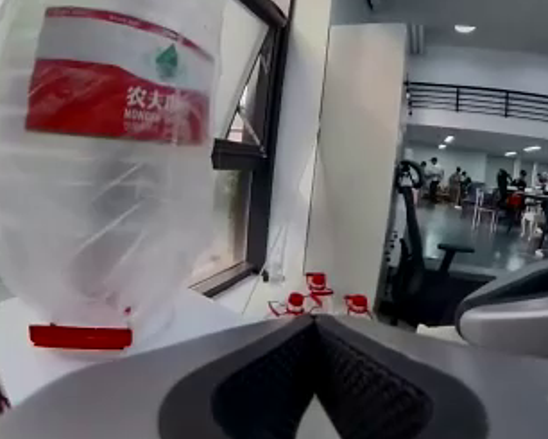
the depth at the bottle @ (x=104, y=180)? Roughly 20.2cm
Estimate the distance between the camera and the spot at pixel (x=330, y=122). Roughly 130.1cm
How far does the spot at pixel (x=149, y=276) lie from the point of view of this shot? Roughly 26.0cm
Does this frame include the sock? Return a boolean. False
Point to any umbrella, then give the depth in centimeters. Not in view
